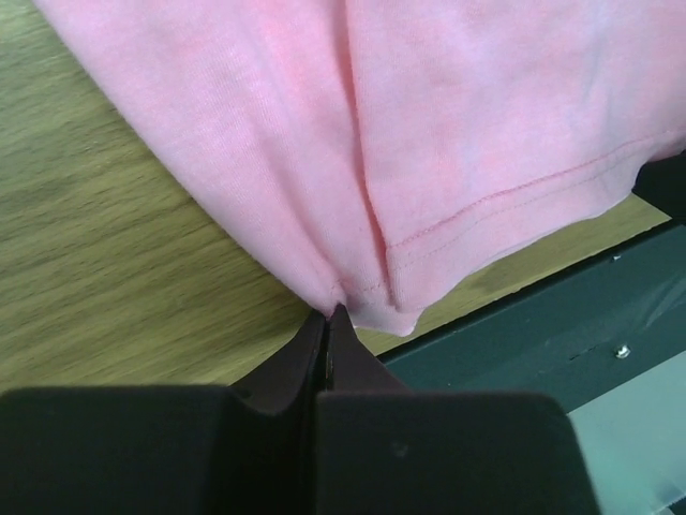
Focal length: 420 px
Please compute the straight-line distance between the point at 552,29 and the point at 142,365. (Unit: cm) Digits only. 16.1
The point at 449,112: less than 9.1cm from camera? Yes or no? no
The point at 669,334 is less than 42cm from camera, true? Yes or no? yes
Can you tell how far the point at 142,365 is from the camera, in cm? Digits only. 13.5
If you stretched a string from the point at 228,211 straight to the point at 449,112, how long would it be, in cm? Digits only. 6.9
